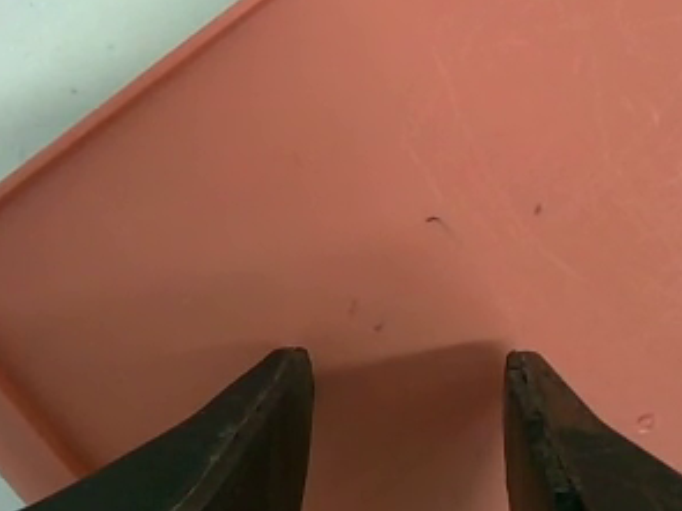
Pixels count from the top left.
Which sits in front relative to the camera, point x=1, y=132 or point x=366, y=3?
point x=366, y=3
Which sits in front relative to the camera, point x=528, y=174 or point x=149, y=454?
point x=149, y=454
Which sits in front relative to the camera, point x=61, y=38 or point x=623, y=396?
point x=623, y=396
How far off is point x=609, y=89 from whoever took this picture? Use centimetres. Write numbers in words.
fifteen centimetres
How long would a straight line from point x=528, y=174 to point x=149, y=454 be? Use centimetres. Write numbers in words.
eight centimetres
